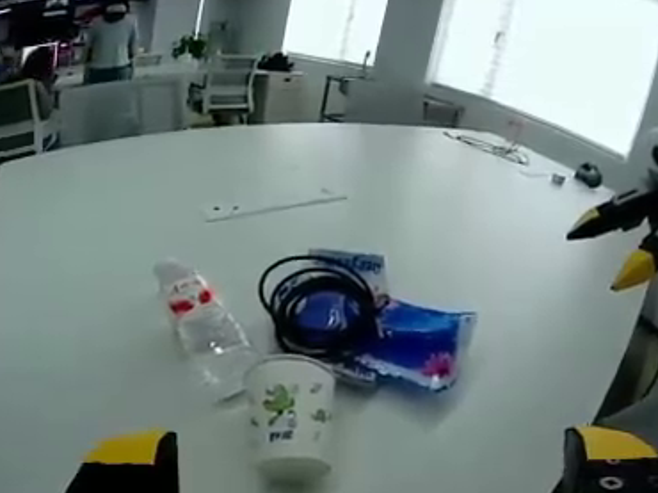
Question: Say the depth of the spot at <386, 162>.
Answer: 100.3 cm

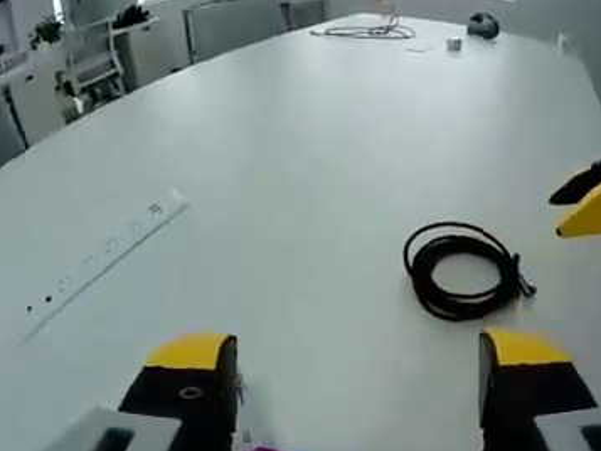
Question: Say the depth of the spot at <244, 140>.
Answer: 58.4 cm

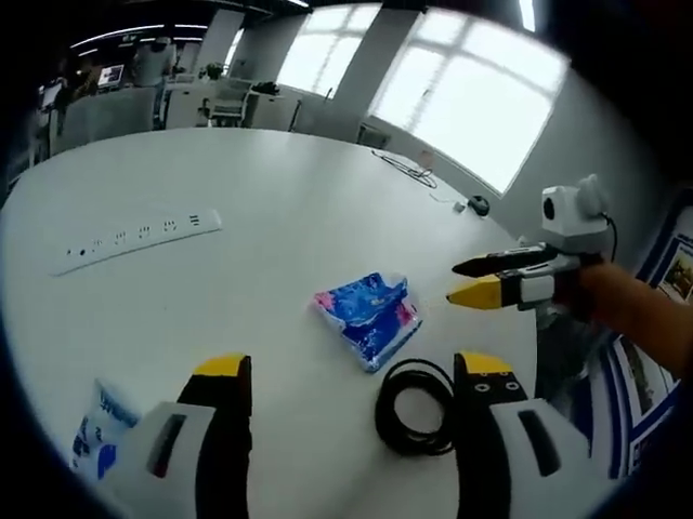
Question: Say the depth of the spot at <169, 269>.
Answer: 20.4 cm

